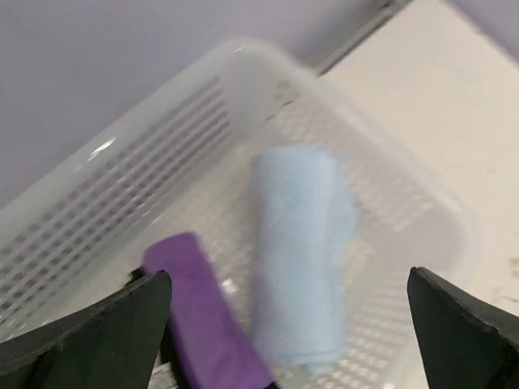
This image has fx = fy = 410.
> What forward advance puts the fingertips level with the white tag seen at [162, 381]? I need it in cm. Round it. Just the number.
3
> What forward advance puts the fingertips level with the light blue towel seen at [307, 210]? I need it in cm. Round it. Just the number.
13
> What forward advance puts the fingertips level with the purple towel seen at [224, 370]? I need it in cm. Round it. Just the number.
3
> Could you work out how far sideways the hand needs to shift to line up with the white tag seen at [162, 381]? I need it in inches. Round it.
4 left
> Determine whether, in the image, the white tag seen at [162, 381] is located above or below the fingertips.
below
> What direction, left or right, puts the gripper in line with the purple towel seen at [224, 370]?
left
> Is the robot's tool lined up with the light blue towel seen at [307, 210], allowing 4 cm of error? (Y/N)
N
